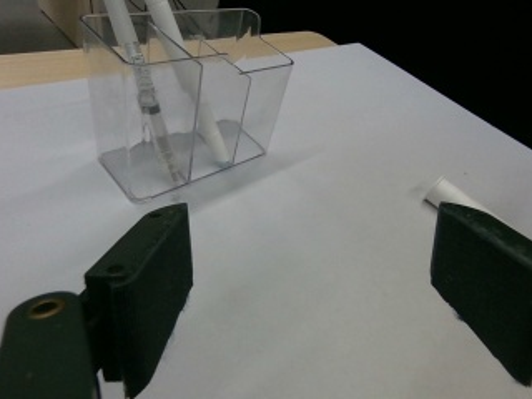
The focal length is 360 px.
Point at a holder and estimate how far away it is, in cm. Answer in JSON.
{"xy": [216, 72], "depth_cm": 21.5}
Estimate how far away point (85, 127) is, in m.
0.286
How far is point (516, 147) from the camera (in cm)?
46.2
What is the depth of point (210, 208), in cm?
26.1
